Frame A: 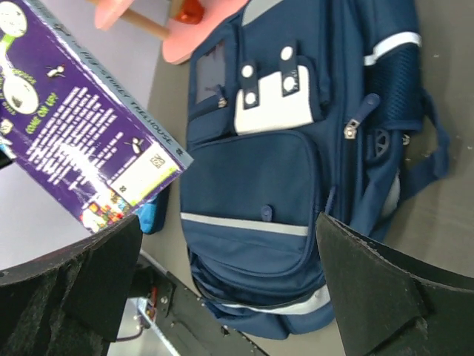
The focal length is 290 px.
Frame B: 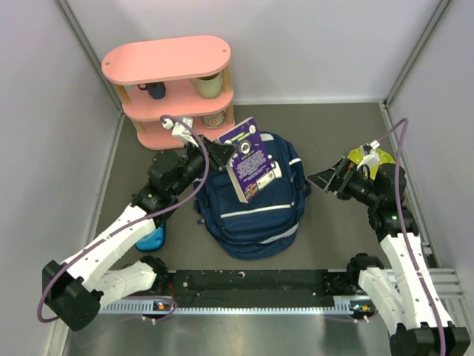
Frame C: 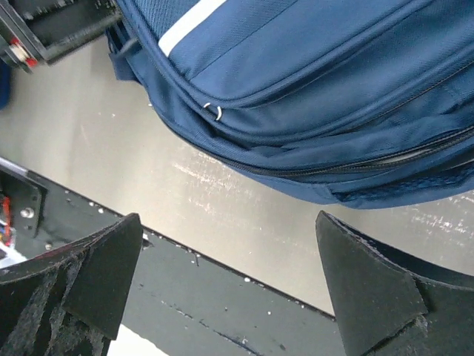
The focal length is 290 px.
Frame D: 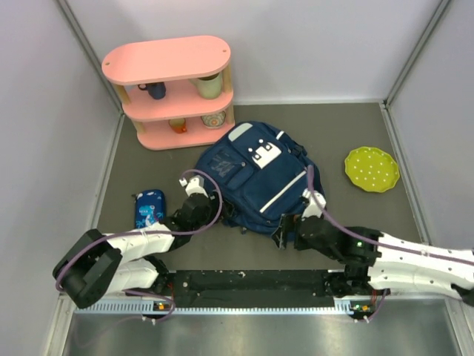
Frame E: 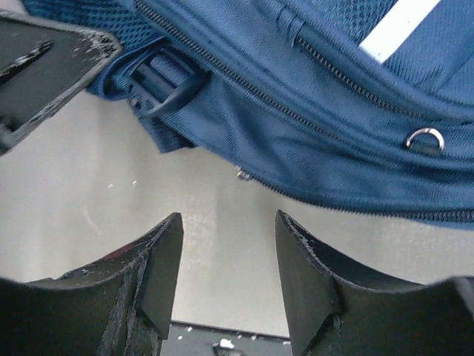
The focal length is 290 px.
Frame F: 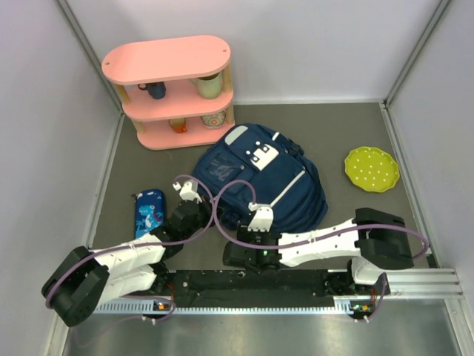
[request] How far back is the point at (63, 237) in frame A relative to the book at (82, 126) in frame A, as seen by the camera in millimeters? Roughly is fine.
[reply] ~558 millimetres
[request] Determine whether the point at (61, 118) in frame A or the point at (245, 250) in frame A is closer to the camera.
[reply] the point at (61, 118) in frame A
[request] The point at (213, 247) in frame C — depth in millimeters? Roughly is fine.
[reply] ~273 millimetres
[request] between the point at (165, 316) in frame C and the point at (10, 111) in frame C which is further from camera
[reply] the point at (10, 111) in frame C
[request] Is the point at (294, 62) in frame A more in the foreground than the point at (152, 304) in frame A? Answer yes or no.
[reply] yes
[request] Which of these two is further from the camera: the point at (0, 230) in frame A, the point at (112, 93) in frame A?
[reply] the point at (0, 230) in frame A
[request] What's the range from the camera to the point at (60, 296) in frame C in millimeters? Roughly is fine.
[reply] ~78 millimetres
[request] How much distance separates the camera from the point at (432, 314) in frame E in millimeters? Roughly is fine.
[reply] ~38 millimetres
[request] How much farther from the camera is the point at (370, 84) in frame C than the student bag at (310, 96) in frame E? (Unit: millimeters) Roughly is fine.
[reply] 33 millimetres
